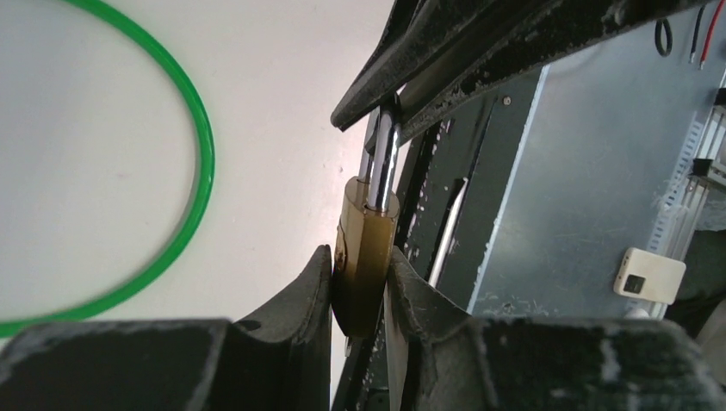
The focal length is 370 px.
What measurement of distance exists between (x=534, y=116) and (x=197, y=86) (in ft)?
1.28

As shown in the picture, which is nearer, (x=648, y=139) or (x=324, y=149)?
(x=324, y=149)

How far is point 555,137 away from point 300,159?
34.4cm

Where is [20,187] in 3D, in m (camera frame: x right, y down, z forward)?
(-0.266, -0.014, 0.286)

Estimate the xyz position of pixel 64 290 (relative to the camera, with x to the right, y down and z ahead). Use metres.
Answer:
(-0.252, 0.072, 0.310)

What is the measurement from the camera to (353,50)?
0.37 meters

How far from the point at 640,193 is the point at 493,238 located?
296 mm

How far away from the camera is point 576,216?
532 millimetres

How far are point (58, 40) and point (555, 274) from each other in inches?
24.23

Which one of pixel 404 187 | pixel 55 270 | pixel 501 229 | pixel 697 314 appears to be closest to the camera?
pixel 55 270

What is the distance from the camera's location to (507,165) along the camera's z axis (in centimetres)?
46.3

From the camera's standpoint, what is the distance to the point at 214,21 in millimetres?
315

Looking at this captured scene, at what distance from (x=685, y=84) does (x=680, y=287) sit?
14.39 inches

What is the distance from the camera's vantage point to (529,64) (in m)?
0.09

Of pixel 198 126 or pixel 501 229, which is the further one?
pixel 501 229

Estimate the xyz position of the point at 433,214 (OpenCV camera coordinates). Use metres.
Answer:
(0.083, 0.011, 0.437)

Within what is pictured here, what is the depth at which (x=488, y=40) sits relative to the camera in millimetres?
83

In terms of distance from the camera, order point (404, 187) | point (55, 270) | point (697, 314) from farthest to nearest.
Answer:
point (697, 314)
point (404, 187)
point (55, 270)

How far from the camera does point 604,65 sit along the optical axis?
499mm

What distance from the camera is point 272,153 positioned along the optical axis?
1.165ft

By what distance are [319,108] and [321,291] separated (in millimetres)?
294

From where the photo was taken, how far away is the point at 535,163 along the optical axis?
18.99 inches

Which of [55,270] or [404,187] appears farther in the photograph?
[404,187]
